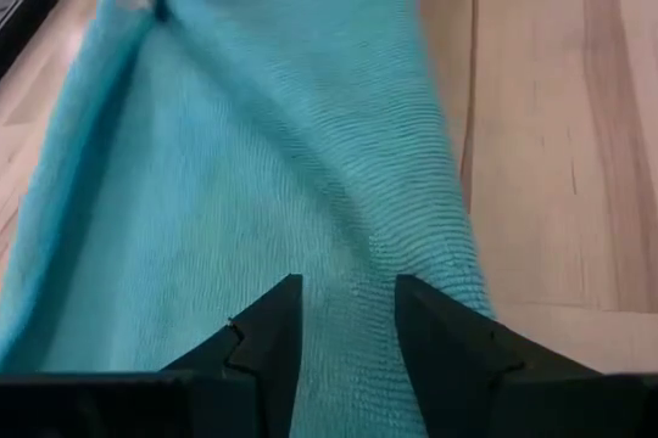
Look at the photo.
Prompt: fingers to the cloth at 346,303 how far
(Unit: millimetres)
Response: 5 millimeters

